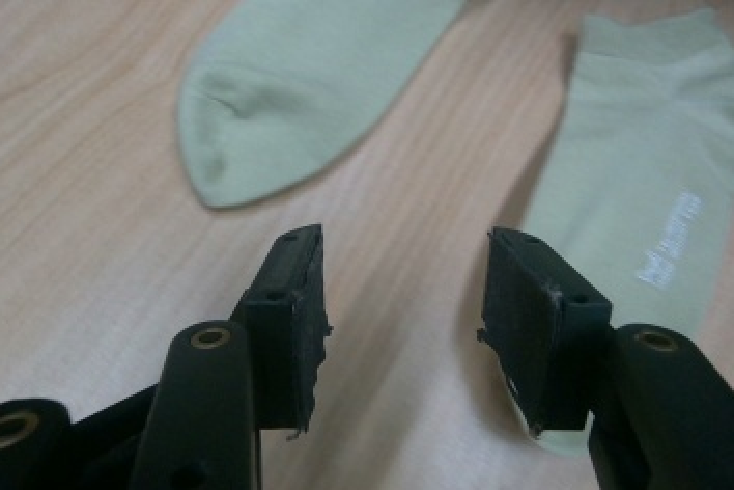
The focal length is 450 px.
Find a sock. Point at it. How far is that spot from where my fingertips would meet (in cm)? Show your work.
Where the fingertips would meet: at (403, 279), depth ≈ 11.4 cm
Sock: at (683, 109), depth ≈ 18.5 cm
Forward = object depth - fingertip depth = 18.5 - 11.4 = 7.1 cm
Right of the fingertips ≈ 12.2 cm
Down from the fingertips ≈ -6.6 cm
Distance = sqrt(forward^2 + right^2 + down^2) = sqrt(7.1^2 + 12.2^2 + (-6.6)^2) = 15.6 cm
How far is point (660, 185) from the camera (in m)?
0.174
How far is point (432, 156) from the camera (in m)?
0.174
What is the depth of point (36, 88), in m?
0.173
